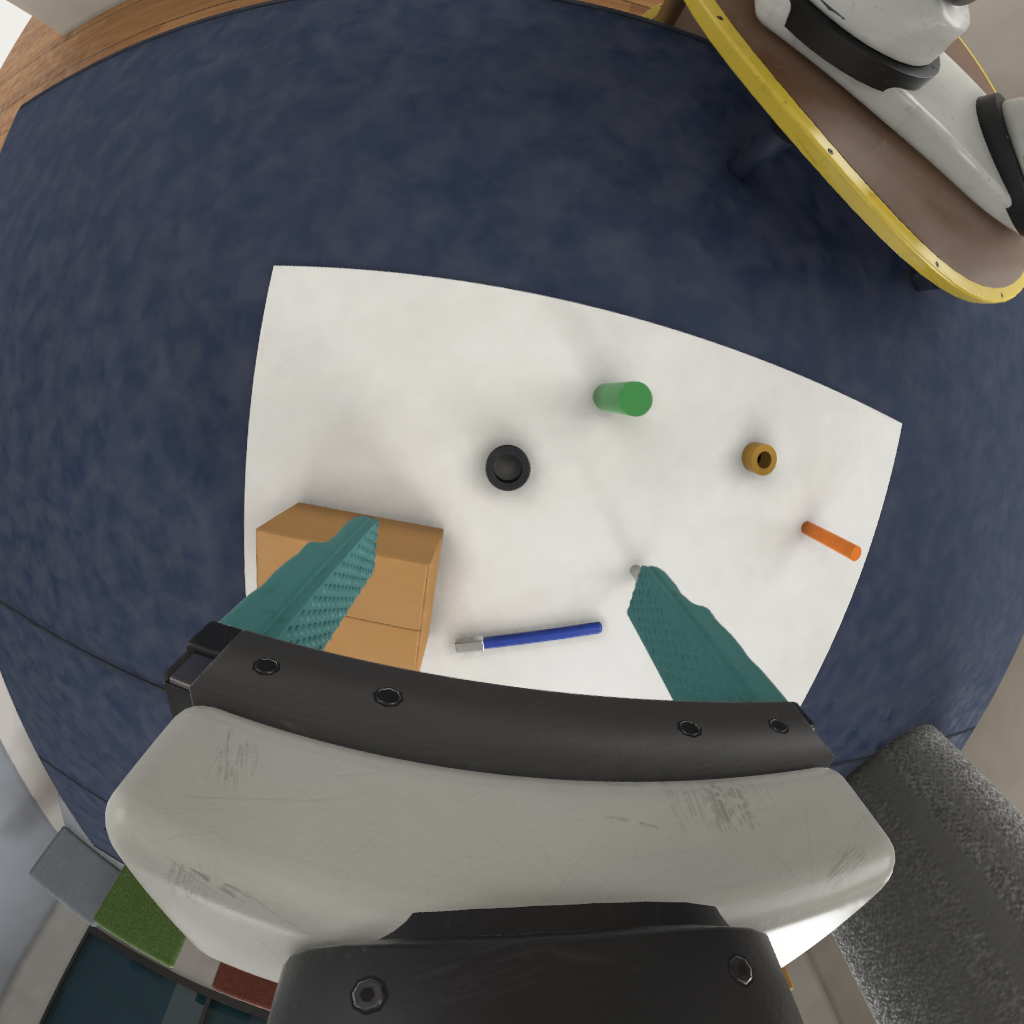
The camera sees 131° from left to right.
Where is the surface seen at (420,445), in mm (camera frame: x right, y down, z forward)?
(-84, -61, 402)

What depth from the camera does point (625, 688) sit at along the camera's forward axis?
0.481 metres

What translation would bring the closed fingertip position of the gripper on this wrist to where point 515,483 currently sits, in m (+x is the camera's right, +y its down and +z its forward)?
(0.005, -0.049, 0.214)

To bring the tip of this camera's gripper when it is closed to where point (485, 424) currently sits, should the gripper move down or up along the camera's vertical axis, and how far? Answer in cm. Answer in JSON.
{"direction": "up", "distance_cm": 10.3}

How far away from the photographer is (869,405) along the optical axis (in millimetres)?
405

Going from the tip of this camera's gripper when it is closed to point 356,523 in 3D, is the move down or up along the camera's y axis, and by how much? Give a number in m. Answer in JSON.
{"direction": "up", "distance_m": 0.020}

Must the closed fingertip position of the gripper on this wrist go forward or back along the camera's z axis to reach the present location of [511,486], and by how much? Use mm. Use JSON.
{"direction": "forward", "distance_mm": 215}

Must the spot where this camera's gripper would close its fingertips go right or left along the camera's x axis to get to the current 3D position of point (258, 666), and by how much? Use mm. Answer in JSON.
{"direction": "left", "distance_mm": 39}

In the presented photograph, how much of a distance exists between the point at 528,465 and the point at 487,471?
0.037 meters

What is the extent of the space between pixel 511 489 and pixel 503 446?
0.128ft

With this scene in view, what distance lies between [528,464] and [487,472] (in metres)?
0.037

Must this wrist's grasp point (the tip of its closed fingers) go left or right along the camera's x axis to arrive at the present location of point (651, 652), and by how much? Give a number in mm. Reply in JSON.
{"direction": "right", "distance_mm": 53}

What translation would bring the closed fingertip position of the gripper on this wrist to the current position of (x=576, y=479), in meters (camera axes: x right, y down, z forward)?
(0.062, -0.054, 0.231)

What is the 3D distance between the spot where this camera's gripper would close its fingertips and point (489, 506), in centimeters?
23.8

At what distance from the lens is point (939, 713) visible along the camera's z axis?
572 millimetres

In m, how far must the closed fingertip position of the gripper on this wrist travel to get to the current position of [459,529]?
0.245

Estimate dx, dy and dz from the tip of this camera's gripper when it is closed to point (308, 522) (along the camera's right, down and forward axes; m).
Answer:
(-0.175, -0.015, 0.179)

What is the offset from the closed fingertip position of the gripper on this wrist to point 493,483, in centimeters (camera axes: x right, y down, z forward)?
(-1.5, -4.9, 21.3)

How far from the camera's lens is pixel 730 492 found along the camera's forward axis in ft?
1.390

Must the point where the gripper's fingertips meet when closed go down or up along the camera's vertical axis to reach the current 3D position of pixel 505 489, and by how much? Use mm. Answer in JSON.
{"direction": "up", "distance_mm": 44}
